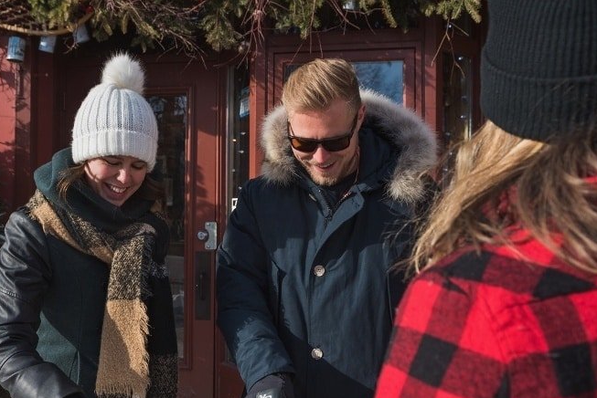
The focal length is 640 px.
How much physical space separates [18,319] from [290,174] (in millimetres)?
949

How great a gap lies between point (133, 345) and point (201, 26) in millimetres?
2303

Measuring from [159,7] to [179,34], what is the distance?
19cm

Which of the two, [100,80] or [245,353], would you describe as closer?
[245,353]

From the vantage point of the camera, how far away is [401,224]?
6.54 feet

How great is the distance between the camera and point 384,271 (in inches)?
77.3

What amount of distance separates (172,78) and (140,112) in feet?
7.58

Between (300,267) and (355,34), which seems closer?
(300,267)

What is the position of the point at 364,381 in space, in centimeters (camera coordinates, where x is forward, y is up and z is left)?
(192, -55, -20)

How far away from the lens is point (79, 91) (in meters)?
4.45

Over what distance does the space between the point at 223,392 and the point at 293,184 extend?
8.19ft

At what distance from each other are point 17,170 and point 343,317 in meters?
2.98

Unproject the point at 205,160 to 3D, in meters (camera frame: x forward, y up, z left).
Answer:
(4.36, 0.27, 0.64)

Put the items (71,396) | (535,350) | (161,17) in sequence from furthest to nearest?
(161,17) > (71,396) > (535,350)

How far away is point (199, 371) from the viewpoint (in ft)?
13.9

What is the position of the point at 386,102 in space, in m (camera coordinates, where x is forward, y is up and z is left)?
(2.31, 0.34, -0.31)

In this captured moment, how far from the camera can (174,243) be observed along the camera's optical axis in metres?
4.35

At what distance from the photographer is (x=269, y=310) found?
2.03 m

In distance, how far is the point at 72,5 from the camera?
3.77m

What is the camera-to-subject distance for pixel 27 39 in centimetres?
411

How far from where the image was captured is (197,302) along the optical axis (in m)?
4.26

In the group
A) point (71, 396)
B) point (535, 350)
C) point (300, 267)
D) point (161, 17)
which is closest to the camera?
point (535, 350)
